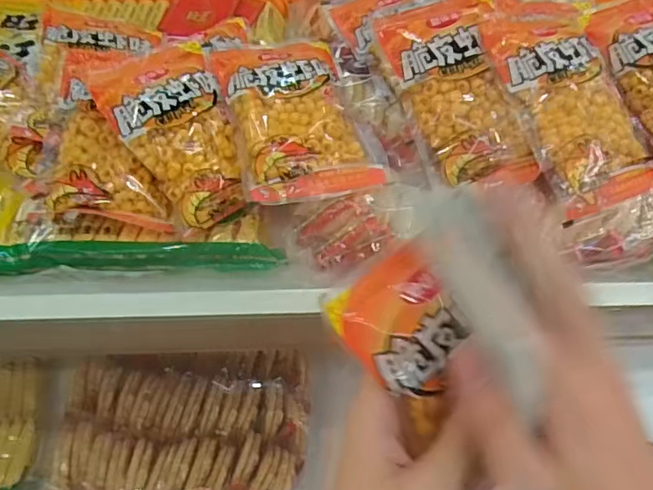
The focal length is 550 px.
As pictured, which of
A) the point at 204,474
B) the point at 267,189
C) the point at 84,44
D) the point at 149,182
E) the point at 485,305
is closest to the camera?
the point at 485,305

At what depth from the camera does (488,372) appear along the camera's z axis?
0.23 m

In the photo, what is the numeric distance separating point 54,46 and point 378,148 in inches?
11.57

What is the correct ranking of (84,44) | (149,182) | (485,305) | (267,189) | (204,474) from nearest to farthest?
(485,305) < (267,189) < (149,182) < (84,44) < (204,474)

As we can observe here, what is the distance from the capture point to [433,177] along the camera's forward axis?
0.42 metres

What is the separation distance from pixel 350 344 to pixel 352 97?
0.28 m

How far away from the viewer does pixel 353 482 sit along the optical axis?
25.6 centimetres

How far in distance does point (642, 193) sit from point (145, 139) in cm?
39.2

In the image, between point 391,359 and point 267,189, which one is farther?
point 267,189

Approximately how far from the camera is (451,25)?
0.43 meters

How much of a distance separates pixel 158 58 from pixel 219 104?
0.07 m

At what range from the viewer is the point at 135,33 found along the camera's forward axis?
20.91 inches

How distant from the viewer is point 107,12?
0.59 m

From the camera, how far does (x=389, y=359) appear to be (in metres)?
0.26

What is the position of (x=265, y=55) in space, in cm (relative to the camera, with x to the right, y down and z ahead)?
(-5.2, -16.1, 47.1)

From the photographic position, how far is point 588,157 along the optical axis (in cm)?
40.1

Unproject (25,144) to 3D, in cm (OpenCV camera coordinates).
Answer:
(-24.3, -8.1, 45.6)

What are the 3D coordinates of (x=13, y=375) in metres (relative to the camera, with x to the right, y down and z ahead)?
(-0.384, 0.161, 0.694)

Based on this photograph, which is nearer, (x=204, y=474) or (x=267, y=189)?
(x=267, y=189)

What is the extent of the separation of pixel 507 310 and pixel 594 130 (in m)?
0.23

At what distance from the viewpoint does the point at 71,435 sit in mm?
602

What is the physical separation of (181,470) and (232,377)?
0.366 ft

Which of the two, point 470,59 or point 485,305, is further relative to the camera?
point 470,59
